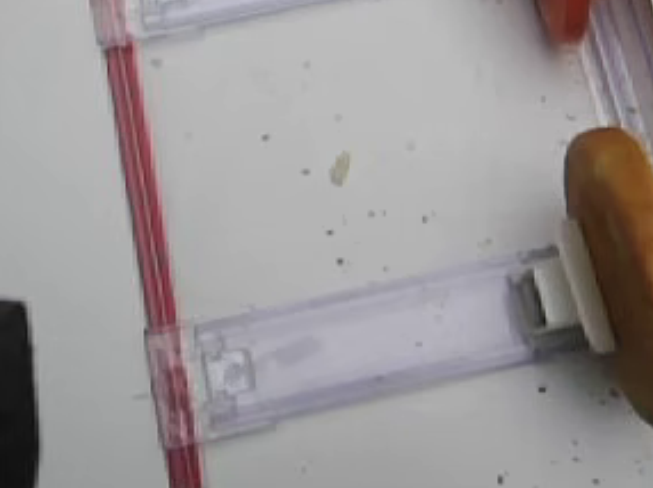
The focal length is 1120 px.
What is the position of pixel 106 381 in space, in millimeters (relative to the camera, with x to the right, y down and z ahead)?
(-73, 45, 380)

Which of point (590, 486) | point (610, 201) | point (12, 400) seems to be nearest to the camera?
point (12, 400)

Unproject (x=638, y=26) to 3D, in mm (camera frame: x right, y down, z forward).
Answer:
(108, -75, 381)

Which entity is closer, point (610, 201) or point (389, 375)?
point (610, 201)

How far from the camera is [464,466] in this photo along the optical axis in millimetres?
370

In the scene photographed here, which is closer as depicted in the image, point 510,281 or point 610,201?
point 610,201

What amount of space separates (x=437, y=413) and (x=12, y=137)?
174 mm

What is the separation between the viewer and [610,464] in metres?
0.368

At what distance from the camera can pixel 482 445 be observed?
1.215ft

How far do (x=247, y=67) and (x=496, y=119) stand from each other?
0.294 feet

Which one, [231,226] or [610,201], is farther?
[231,226]

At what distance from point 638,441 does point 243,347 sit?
0.131 meters

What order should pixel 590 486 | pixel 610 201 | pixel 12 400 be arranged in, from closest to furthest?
1. pixel 12 400
2. pixel 610 201
3. pixel 590 486

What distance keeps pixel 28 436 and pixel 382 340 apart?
260mm

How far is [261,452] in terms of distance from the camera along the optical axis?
37.4 centimetres

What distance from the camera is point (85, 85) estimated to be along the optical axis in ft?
1.293

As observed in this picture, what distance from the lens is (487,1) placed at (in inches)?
15.41

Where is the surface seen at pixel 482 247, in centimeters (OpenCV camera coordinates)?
(5.3, 0.1, 37.9)

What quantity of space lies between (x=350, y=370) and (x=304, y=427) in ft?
0.077

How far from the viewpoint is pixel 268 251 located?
383 mm

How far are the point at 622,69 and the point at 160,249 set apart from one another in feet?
0.563

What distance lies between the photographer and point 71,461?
37.7cm

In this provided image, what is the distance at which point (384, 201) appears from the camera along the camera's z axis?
38.3 centimetres
